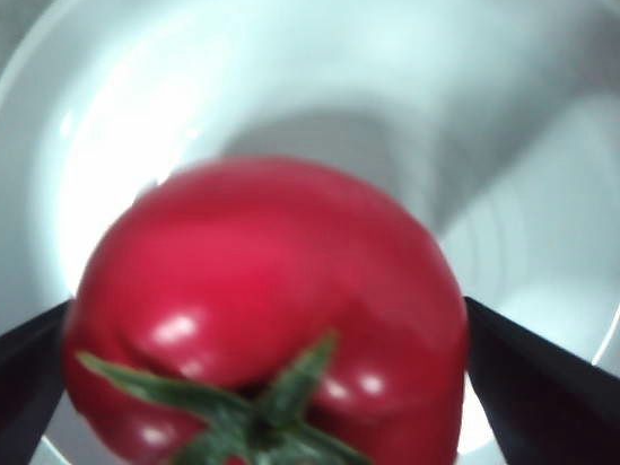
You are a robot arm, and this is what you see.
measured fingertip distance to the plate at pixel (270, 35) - 7.0 centimeters
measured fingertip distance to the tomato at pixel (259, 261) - 4.7 centimeters
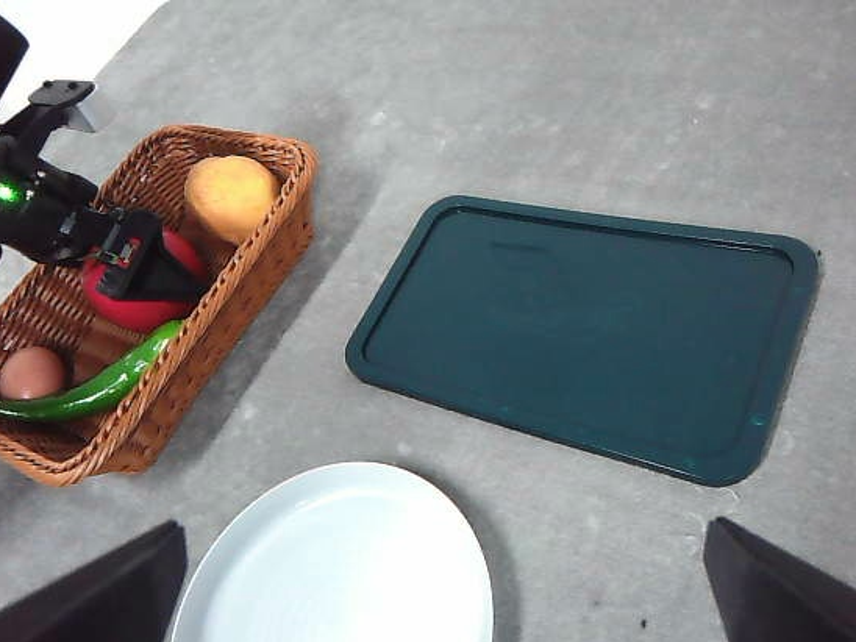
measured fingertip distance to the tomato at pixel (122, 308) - 44.3 centimeters
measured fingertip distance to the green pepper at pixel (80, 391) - 44.9 centimeters
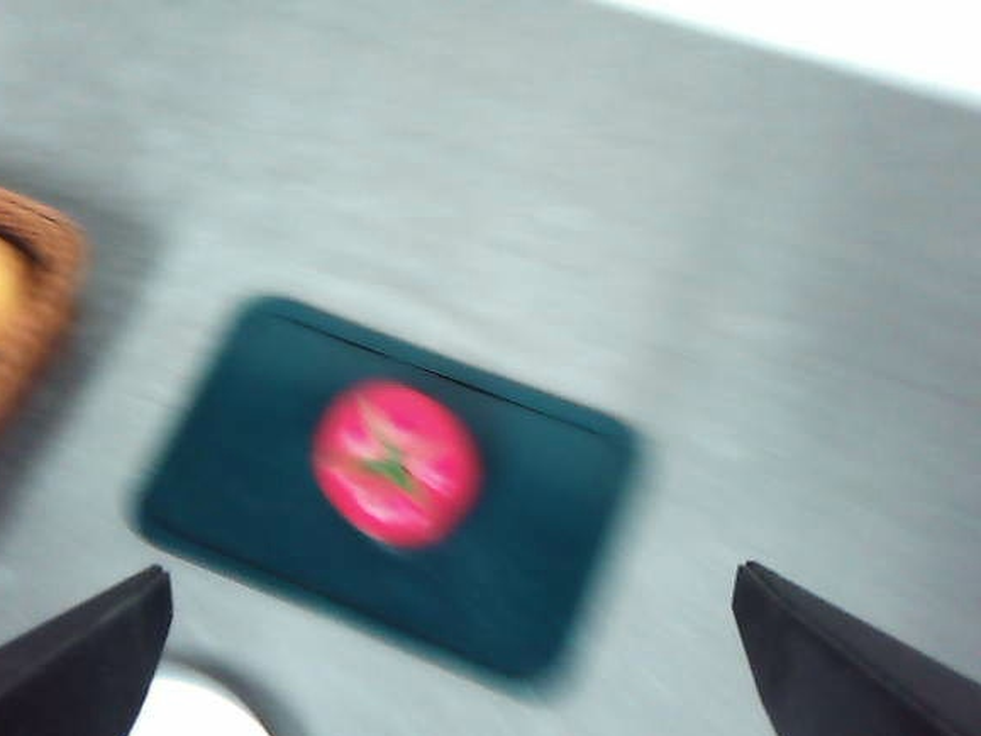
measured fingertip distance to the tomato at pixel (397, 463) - 24.9 centimeters
